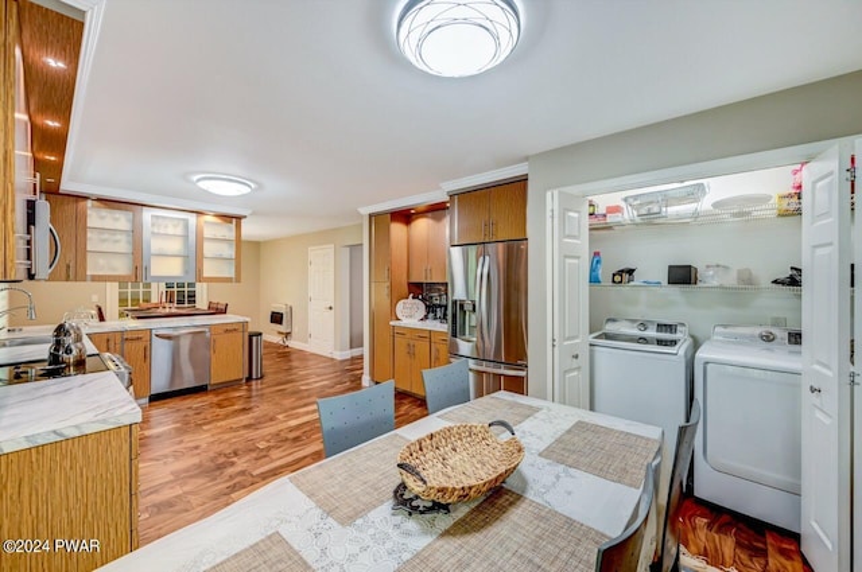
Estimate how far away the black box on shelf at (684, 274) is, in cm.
289.3
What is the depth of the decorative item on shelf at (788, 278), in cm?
250.0
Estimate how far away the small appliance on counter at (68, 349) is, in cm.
202.9
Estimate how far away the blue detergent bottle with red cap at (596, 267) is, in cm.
337.5
